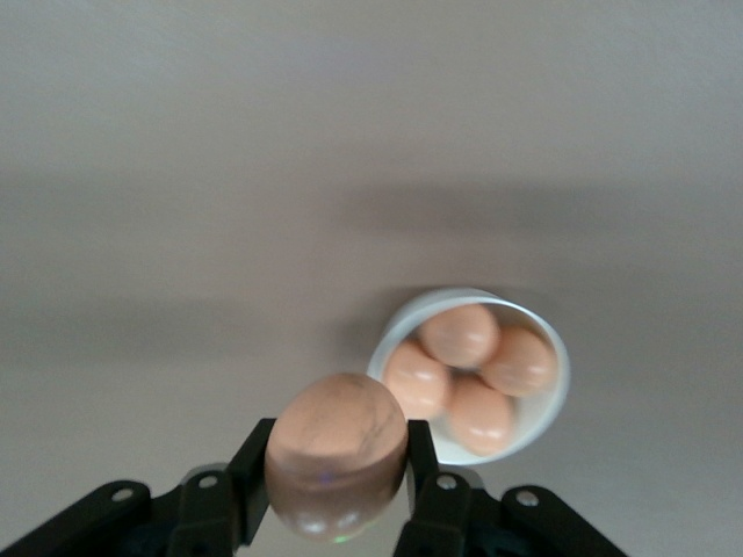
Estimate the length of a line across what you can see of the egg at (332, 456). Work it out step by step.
True size ≈ 4.0 cm
Endpoints: (266, 448), (403, 465)
Apparent size = sqrt((403 - 266)^2 + (465 - 448)^2) = 138 px
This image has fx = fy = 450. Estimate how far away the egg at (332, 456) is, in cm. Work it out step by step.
Depth = focal length * true size / apparent size = 450 * 4.0 / 138 = 13.0 cm
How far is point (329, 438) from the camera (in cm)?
12.3
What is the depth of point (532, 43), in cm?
24.5
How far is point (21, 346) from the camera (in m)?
0.29
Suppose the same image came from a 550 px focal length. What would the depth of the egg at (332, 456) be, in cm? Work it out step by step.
Depth = focal length * true size / apparent size = 550 * 4.0 / 138 = 15.9 cm
